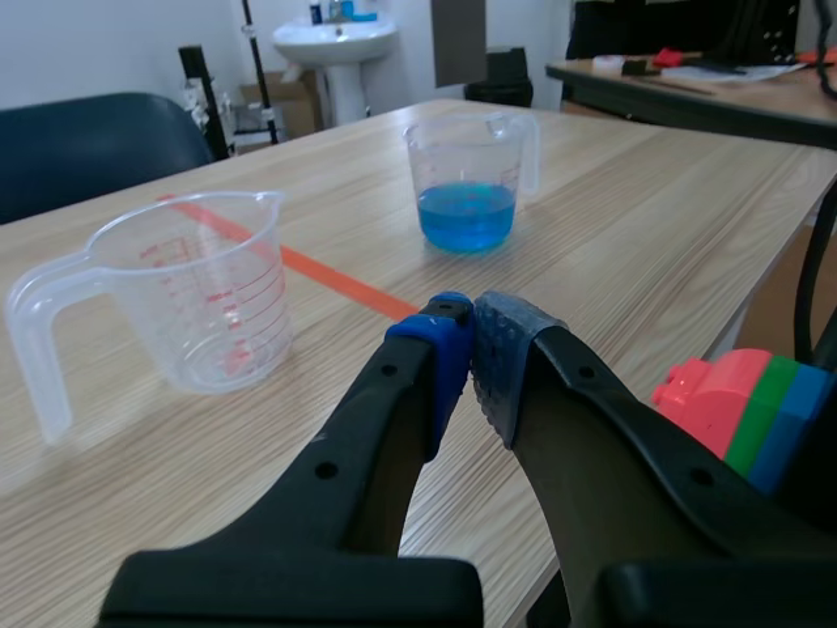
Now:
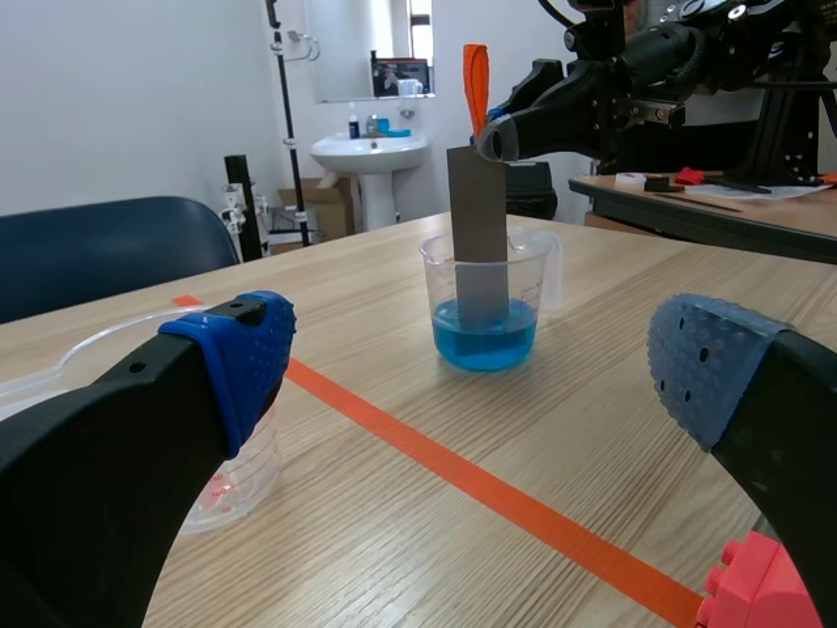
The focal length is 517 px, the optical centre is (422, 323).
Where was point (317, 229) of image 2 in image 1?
[284, 128]
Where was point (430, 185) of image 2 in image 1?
[400, 76]
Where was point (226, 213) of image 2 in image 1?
[188, 113]
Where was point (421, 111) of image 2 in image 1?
out of view
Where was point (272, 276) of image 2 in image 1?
[255, 173]
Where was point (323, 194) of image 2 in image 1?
[288, 89]
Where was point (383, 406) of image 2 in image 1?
[378, 285]
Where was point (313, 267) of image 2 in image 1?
[293, 162]
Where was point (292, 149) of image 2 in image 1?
[252, 38]
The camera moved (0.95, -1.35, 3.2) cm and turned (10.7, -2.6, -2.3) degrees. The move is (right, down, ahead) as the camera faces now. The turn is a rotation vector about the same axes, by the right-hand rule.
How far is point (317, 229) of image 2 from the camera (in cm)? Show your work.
Match in image 1: (284, 128)
Lens distortion: small
Corrected for the turn = (284, 128) rotated by (-10.7, 2.6, 2.3) degrees = (321, 229)
Shift in x = 321 - 317 = 4 px, too small to triangulate
Depth ≈ 256.5 cm
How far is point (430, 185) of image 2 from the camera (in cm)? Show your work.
Match in image 1: (400, 76)
Lens distortion: small
Corrected for the turn = (400, 76) rotated by (-10.7, 2.6, 2.3) degrees = (432, 186)
Shift in x = 432 - 430 = 2 px, too small to triangulate
Depth ≈ 259.2 cm
